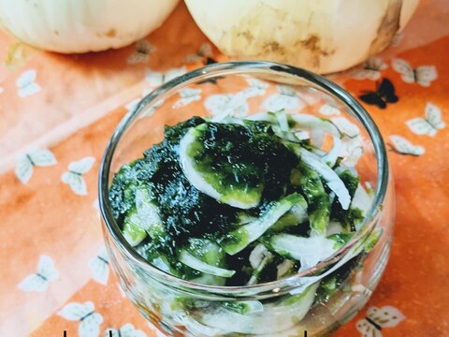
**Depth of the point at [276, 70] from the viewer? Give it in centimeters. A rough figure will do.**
30 cm

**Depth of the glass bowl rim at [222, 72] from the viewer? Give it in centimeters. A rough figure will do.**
31 cm

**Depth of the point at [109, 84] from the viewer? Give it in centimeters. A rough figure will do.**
36 cm

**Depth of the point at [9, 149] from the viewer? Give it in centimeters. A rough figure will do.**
34 cm

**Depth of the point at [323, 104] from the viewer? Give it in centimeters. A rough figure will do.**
31 cm

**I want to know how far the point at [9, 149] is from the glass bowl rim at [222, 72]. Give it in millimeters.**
85 mm

